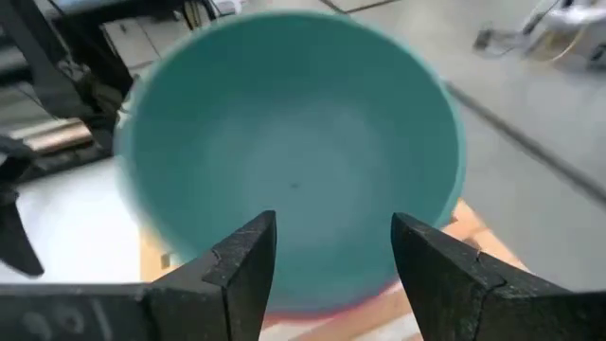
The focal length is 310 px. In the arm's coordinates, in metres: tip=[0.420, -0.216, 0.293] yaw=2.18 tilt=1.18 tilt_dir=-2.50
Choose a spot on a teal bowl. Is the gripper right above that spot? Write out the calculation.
Teal bowl: at (294, 121)
Going straight down, the gripper lands at: (336, 334)
Error right in the picture ≈ -0.022 m
Error up in the picture ≈ 0.113 m
Picture right, in the arm's axes = (cos(yaw), sin(yaw)) = (cos(2.18), sin(2.18)) = (-0.572, 0.820)
Picture up, in the arm's axes = (-sin(yaw), cos(yaw)) = (-0.820, -0.572)
Move = error right × picture right + error up × picture up = -0.022 × (-0.572, 0.820) + 0.113 × (-0.820, -0.572) = (-0.080, -0.083) m
Goal = tip + move = (0.420, -0.216) + (-0.080, -0.083) = (0.340, -0.299) m
Length of the move = √((-0.080)² + (-0.083)²) = 0.115 m
Lined up (within 0.02 m)? 0.115 ≥ 0.02, so no
